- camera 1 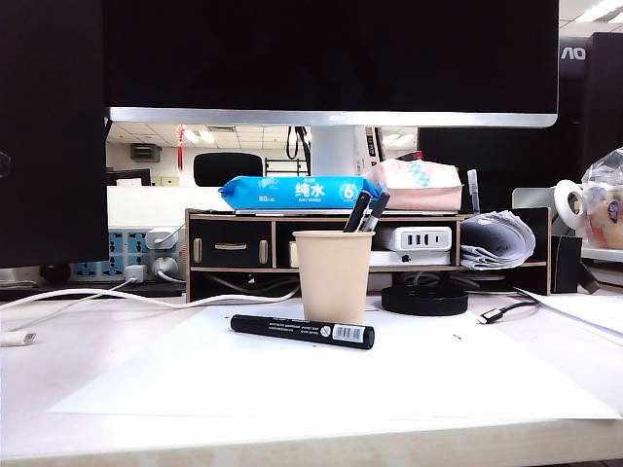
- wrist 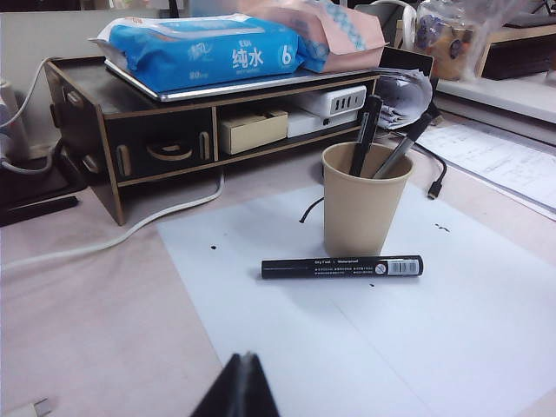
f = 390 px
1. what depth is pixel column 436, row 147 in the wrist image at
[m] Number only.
0.602
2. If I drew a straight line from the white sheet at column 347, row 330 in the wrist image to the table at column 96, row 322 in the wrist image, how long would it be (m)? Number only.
0.182
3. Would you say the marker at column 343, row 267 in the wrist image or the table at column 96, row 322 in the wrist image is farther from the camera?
marker
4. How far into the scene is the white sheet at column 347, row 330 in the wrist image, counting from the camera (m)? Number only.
0.290
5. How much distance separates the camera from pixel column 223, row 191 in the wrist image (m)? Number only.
0.455
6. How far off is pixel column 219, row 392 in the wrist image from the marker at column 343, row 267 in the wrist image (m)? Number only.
0.257
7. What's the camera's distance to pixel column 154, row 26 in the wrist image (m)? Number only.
0.397
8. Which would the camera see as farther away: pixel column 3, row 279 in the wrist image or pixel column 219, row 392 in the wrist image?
pixel column 3, row 279 in the wrist image
